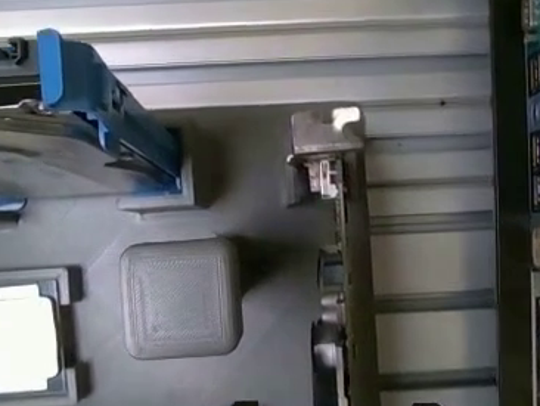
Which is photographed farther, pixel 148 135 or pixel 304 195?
pixel 304 195

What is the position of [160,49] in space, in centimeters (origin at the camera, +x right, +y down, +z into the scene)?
(-5.4, -7.6, 29.6)

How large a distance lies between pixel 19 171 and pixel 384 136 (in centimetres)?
16.8

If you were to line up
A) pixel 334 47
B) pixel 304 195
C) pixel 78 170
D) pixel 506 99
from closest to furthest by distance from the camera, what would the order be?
pixel 78 170
pixel 304 195
pixel 506 99
pixel 334 47

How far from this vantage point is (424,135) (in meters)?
0.29

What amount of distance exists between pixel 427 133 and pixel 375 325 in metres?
0.10

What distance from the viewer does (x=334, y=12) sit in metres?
0.29

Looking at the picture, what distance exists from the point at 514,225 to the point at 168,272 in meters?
0.19

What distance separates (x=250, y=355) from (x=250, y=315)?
0.064 ft

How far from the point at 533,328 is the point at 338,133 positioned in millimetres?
165

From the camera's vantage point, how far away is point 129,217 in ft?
0.94

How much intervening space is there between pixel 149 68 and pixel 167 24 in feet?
0.08

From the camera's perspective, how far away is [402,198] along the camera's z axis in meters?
0.29

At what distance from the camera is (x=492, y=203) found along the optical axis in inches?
11.25

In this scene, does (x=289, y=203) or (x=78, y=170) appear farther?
(x=289, y=203)

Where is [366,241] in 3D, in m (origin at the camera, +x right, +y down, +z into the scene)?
(0.047, 0.019, 0.282)

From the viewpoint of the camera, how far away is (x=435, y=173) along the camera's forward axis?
28.8 centimetres

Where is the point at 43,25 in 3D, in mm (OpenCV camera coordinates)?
(-113, -88, 299)

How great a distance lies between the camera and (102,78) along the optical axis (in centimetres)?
14.3

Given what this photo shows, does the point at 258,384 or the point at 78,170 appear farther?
the point at 258,384

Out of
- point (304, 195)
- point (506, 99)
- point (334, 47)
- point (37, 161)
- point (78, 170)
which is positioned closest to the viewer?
point (37, 161)

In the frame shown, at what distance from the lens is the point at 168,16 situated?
29.7 centimetres

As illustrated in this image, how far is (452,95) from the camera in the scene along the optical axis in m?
0.29
